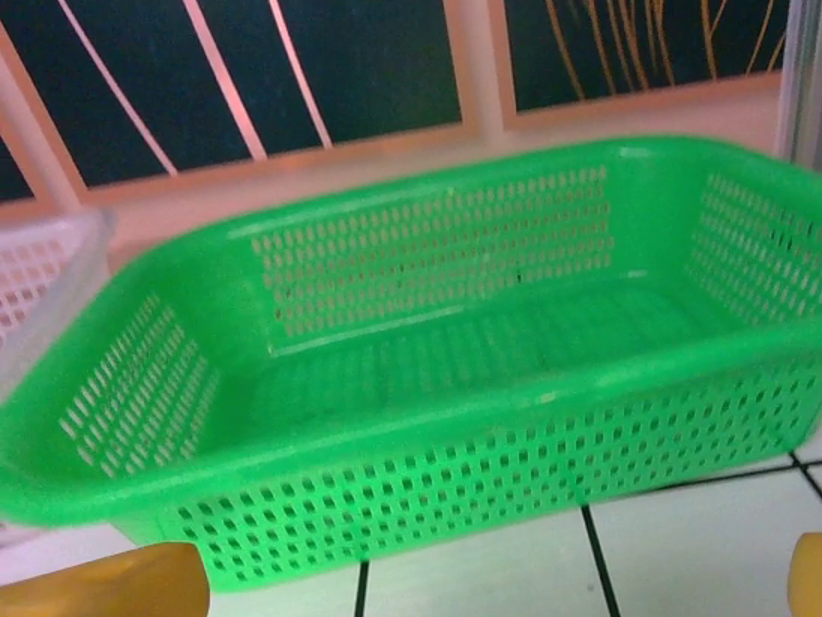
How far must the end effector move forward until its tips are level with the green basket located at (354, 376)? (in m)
0.261 meters ahead.
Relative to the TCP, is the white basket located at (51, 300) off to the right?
Nope
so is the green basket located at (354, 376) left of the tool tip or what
Yep
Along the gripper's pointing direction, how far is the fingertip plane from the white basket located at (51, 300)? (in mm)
206 millimeters.
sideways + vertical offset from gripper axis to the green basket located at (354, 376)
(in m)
Move the gripper 0.082 meters left and 0.109 meters down.
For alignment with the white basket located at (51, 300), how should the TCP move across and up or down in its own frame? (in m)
To line the gripper up with the white basket located at (51, 300) in its own frame, it should move 0.218 meters left and 0.036 meters down.
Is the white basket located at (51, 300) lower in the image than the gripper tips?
Nope.
